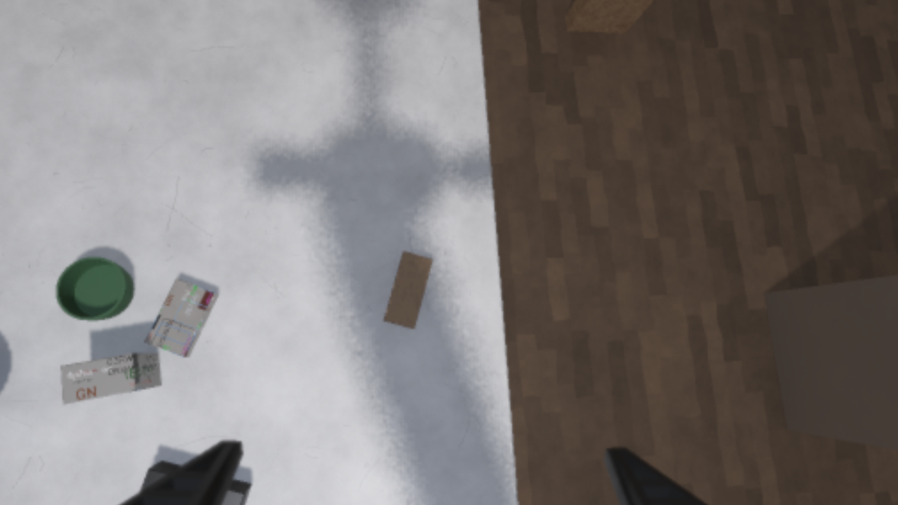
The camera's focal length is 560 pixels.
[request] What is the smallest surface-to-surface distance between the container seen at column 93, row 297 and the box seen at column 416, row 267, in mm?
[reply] approx. 208 millimeters
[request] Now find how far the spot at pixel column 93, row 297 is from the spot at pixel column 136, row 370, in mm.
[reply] approx. 95 millimeters
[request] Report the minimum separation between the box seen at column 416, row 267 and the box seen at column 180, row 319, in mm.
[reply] approx. 142 millimeters
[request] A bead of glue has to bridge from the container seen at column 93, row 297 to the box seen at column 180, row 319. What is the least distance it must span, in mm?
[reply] approx. 27 millimeters
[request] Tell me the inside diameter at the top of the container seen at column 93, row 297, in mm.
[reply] approx. 46 millimeters
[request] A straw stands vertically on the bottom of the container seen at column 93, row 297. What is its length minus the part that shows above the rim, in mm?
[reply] approx. 23 millimeters
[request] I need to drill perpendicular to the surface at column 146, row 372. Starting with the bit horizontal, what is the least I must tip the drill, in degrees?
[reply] approx. 0 deg
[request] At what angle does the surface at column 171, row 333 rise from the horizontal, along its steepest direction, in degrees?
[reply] approx. 0 deg
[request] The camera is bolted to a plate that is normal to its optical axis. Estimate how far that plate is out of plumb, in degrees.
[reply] approx. 76 deg
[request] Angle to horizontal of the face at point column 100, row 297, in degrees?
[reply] approx. 0 deg
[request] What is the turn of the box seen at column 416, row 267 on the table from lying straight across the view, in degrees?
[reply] approx. 76 deg
